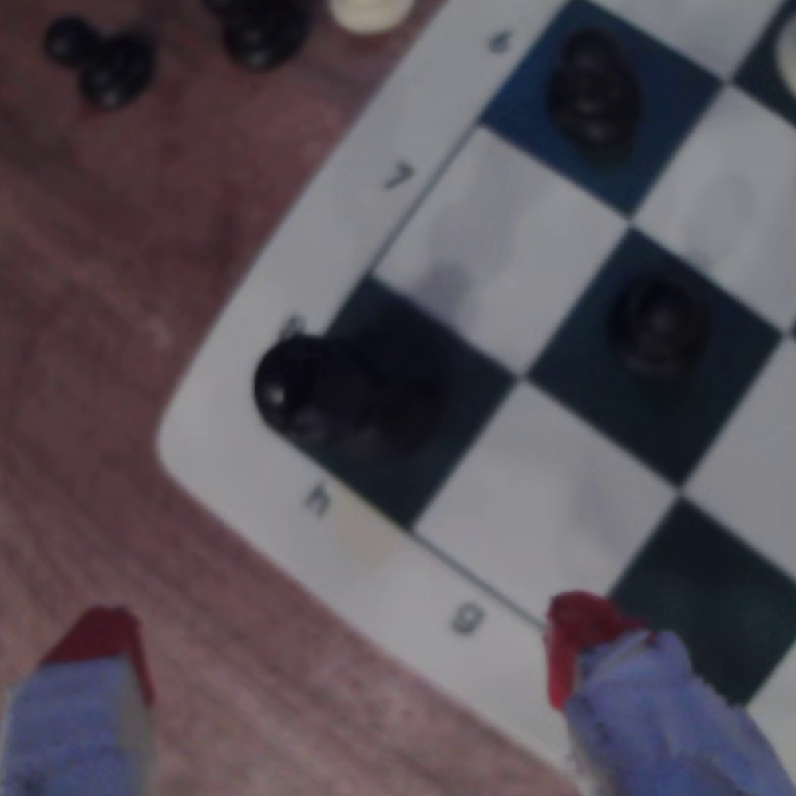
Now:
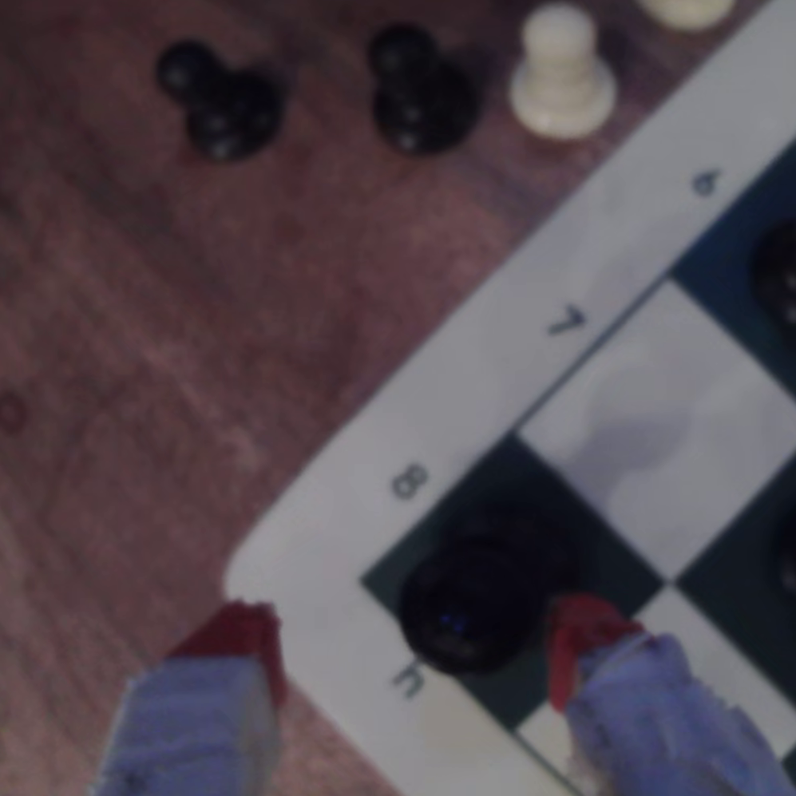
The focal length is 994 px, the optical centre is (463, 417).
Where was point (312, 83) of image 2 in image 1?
[175, 34]
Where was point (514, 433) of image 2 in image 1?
[370, 274]
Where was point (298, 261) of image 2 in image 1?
[181, 174]
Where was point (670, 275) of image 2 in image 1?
[480, 122]
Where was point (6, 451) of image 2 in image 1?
out of view
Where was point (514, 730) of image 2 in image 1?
[411, 529]
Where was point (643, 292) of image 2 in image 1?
[459, 140]
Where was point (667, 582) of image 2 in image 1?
[519, 377]
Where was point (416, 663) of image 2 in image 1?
[322, 482]
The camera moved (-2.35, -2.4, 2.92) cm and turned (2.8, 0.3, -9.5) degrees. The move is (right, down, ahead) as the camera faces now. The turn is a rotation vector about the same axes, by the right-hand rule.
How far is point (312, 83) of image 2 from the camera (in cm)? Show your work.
Match in image 1: (175, 34)
Lens distortion: too large to triangulate
Depth: about 17.5 cm
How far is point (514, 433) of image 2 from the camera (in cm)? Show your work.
Match in image 1: (370, 274)
Lens distortion: small
With the camera's turn undone = (370, 274) rotated by (-2.8, -0.3, 9.5) degrees = (386, 309)
Disparity in x = 386 - 514 = -128 px
Pixels from centre = 386 - 463 = -77 px
Depth = (focal length * move right - pixels from centre * move ahead) / disparity = (994 * (-2.35) - (-77) * 2.92) / (-128) = (-2335.9 - (-224.84)) / (-128) = -2111.06 / (-128) = 16.5 cm
